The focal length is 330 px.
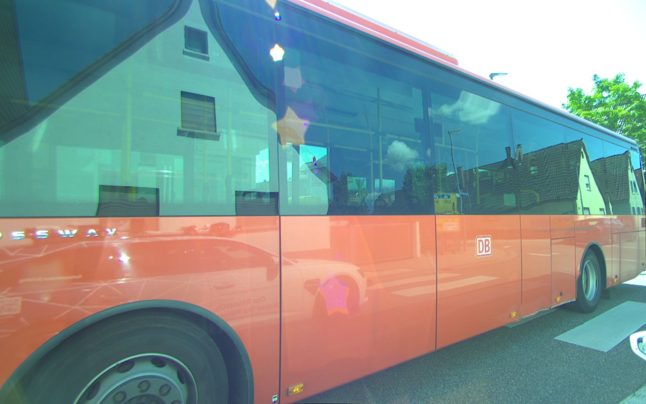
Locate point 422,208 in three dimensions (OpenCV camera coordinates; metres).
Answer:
(0.82, 0.03, 2.81)

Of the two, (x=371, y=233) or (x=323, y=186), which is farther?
(x=371, y=233)

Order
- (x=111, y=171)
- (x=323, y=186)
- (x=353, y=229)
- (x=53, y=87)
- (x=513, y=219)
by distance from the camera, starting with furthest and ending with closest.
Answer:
(x=513, y=219) → (x=53, y=87) → (x=353, y=229) → (x=323, y=186) → (x=111, y=171)

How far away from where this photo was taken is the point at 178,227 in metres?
1.69

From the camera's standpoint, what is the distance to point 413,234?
278 cm

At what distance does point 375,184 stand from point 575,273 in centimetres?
400

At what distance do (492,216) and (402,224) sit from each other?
1.39 metres

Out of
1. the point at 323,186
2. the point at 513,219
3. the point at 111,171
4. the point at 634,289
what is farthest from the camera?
the point at 634,289

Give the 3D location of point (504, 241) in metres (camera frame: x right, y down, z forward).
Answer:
(1.96, 0.39, 3.62)

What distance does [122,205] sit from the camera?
159 cm

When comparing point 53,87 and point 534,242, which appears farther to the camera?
point 534,242

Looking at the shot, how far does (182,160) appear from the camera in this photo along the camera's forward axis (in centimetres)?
178

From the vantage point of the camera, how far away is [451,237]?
10.1ft

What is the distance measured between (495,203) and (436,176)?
1.05 metres

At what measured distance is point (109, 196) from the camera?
1581 mm

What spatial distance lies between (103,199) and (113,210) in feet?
0.21

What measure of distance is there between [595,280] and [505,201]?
9.85 ft

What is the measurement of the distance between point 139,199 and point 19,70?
2.52 meters

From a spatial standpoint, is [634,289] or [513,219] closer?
[513,219]

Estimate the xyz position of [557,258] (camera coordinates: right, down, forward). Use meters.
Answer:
(3.09, 0.69, 4.41)

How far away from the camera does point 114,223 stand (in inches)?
60.4

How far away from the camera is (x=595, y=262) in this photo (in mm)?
5266

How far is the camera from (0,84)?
299 cm
